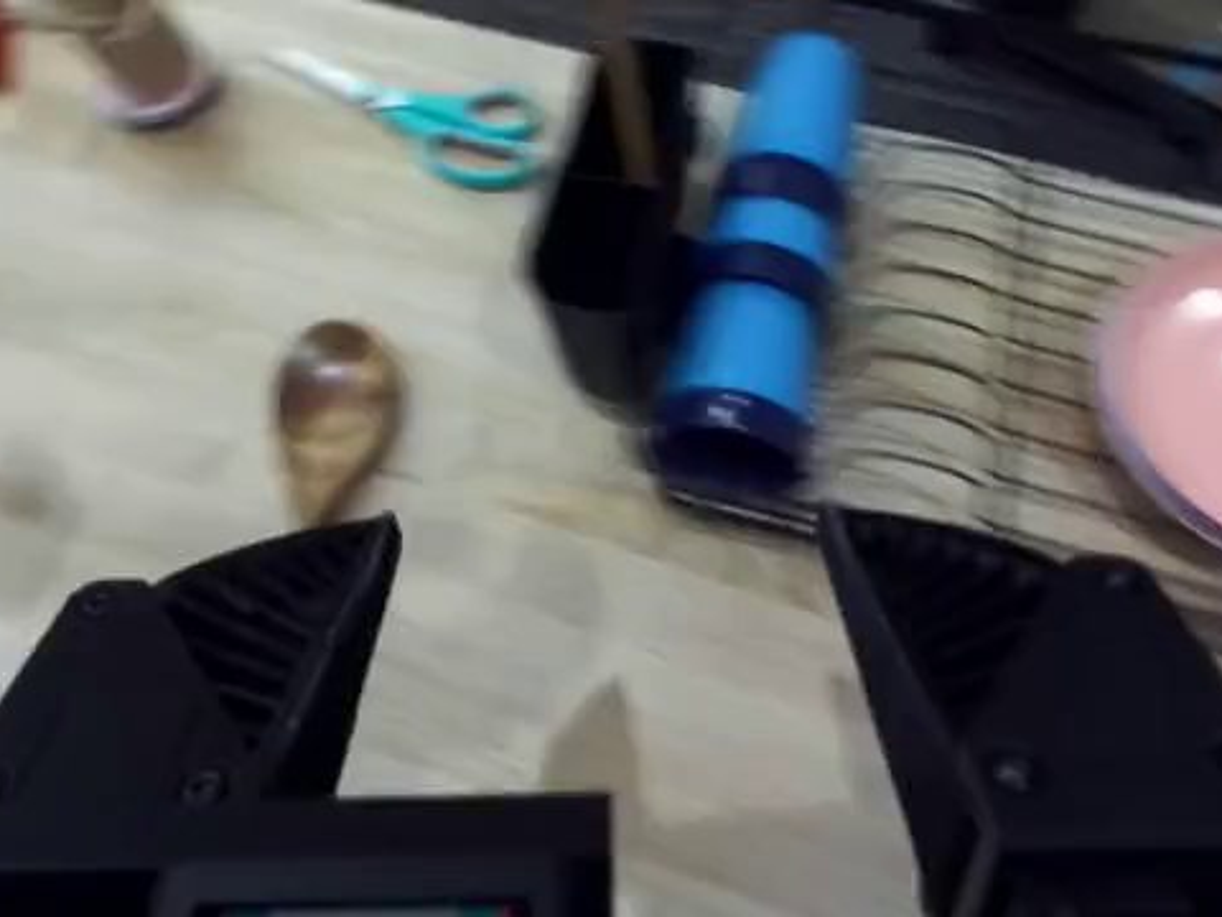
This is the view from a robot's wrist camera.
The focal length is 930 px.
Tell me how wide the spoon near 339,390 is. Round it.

Around 0.07 m.

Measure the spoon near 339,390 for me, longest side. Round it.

Around 0.10 m.

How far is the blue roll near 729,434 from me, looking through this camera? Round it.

Around 0.44 m.

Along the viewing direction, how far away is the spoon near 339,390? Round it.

Around 0.52 m.

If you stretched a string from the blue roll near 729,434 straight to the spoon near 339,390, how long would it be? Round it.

Around 0.22 m.

